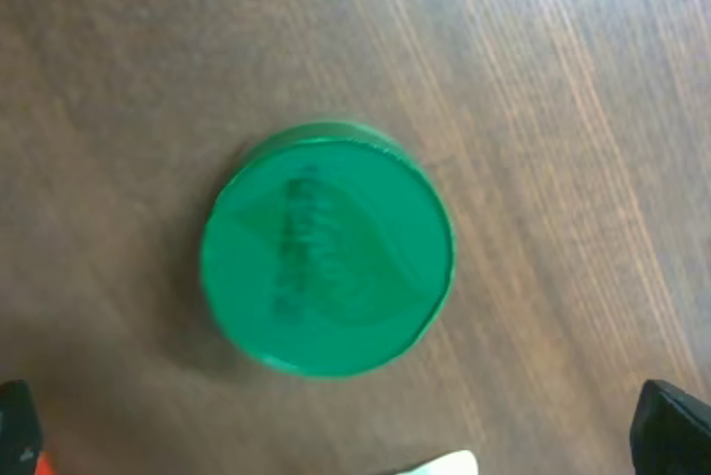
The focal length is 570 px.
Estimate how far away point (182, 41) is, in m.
0.21
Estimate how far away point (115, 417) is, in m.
0.25
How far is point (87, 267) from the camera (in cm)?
23.0
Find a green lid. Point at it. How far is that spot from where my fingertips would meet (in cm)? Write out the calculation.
Where the fingertips would meet: at (339, 411), depth ≈ 9.5 cm
Green lid: at (329, 249), depth ≈ 14.7 cm
Ahead = object depth − fingertip depth = 14.7 − 9.5 = 5.2 cm
Right of the fingertips ≈ -0.3 cm
Down from the fingertips ≈ -2.2 cm
Total distance = √(ahead² + right² + down²) = √(5.2² + (-0.3)² + (-2.2)²) = 5.7 cm
